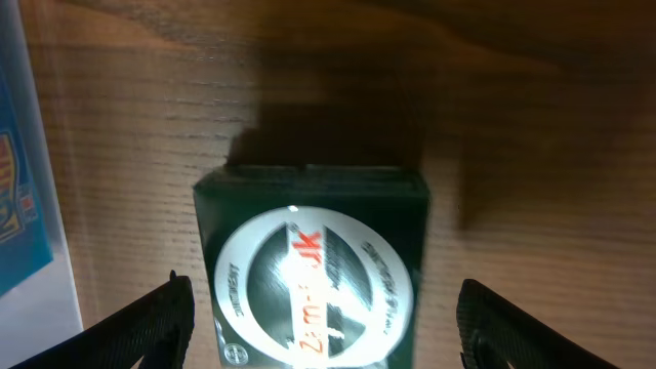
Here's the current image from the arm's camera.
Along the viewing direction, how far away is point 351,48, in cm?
Around 9.4 cm.
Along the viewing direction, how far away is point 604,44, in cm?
Around 8.8 cm.
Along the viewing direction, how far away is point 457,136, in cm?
Around 10.0 cm.
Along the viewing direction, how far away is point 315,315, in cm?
Around 9.6 cm.
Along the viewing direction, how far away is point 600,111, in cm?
Around 9.3 cm.
